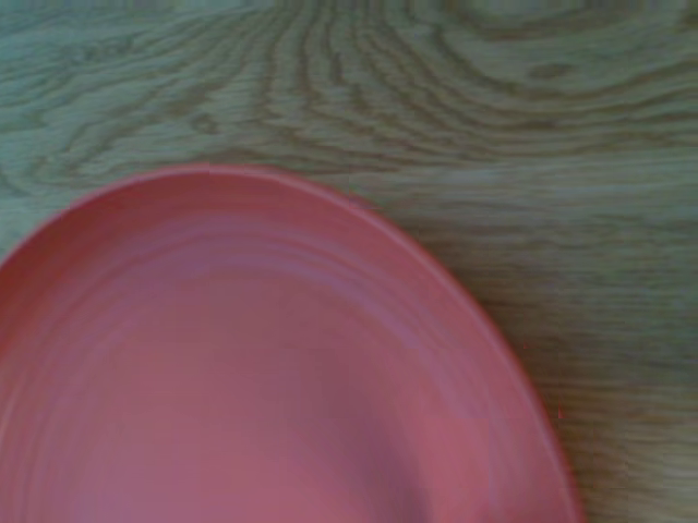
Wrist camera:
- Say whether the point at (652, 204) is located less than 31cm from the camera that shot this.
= yes
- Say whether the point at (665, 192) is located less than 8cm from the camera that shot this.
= no
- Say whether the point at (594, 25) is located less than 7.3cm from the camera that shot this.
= no
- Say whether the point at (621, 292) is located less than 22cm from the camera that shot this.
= yes
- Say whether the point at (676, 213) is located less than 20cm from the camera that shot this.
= yes
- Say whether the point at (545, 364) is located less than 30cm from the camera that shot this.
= yes
